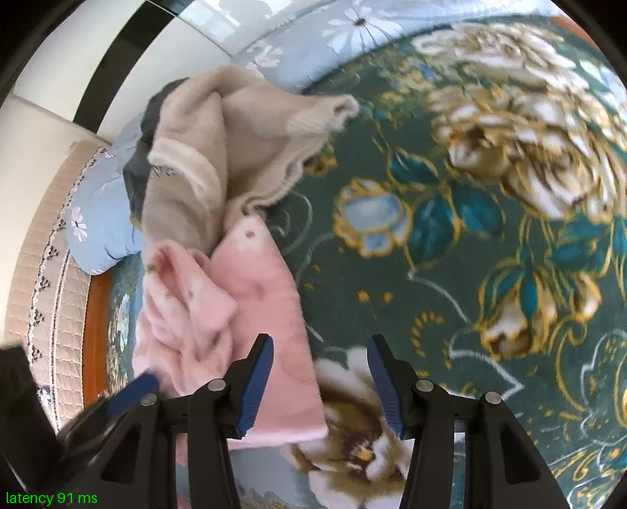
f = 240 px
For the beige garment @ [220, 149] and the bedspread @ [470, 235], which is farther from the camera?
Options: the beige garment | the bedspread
the beige garment
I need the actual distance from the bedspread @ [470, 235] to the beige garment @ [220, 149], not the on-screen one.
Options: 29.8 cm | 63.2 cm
29.8 cm
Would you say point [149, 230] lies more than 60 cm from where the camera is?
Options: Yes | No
No
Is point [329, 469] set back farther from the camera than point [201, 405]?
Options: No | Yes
Yes
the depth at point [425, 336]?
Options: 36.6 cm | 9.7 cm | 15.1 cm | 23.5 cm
15.1 cm
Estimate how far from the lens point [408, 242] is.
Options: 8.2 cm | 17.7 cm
17.7 cm
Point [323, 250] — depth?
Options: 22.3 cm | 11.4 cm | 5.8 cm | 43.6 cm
22.3 cm
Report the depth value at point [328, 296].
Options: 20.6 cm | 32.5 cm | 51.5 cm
20.6 cm
